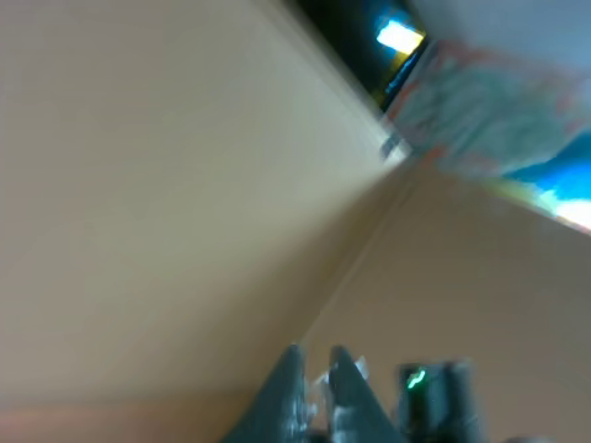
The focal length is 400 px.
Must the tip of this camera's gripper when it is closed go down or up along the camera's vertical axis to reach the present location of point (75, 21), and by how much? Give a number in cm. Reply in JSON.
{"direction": "up", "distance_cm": 27.4}

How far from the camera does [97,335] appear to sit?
710 millimetres

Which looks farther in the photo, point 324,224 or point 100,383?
point 324,224

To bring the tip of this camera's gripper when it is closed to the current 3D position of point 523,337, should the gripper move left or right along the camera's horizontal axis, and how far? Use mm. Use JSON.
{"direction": "right", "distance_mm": 482}

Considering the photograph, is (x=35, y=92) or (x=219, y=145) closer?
(x=35, y=92)

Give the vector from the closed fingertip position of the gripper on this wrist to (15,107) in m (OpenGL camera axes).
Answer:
(-0.339, 0.170, -0.400)

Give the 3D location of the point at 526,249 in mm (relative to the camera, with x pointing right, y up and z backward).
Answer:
(521, -63, -863)

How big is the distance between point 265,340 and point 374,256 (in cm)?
36.4

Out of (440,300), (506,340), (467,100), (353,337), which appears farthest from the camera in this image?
(467,100)

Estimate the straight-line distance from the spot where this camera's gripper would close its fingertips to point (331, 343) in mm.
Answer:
1035

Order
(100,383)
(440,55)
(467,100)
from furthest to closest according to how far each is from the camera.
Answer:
1. (440,55)
2. (467,100)
3. (100,383)

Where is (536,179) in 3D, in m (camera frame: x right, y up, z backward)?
(1.528, 0.269, -2.425)

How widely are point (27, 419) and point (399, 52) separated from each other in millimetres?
2915

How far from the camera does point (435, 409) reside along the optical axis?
35.5cm

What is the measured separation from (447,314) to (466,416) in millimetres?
613

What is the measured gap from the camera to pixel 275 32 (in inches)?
26.38

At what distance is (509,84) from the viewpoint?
2.70m

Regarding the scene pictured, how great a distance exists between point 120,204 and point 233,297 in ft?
1.11

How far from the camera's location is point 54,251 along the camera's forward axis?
1.976 feet

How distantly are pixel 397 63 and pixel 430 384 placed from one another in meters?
2.90

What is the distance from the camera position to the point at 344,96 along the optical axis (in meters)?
0.83

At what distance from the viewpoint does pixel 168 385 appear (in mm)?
871

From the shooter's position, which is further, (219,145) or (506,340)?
(506,340)

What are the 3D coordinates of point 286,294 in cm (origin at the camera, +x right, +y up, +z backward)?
(-2.1, -18.1, -98.6)

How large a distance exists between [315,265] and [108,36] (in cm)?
66.6

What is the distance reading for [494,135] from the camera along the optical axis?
8.788ft

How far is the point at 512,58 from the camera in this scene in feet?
8.77
